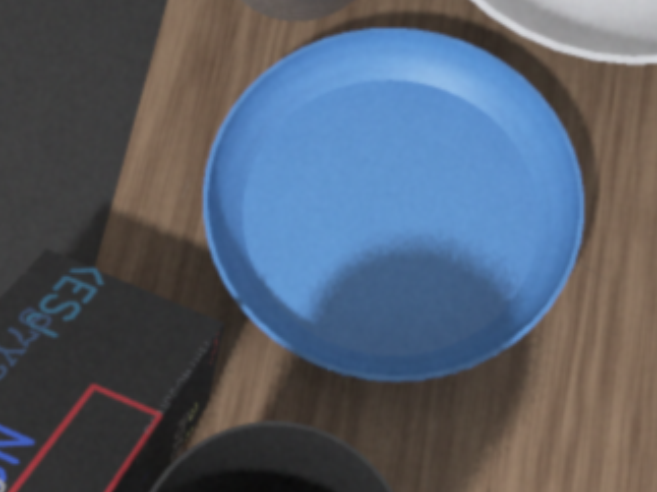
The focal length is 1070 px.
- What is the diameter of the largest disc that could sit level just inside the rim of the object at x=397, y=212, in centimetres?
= 12.8
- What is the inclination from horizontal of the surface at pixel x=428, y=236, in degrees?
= 0
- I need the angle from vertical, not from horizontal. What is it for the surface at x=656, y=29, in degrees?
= 58
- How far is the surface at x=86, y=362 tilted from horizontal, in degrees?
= 31
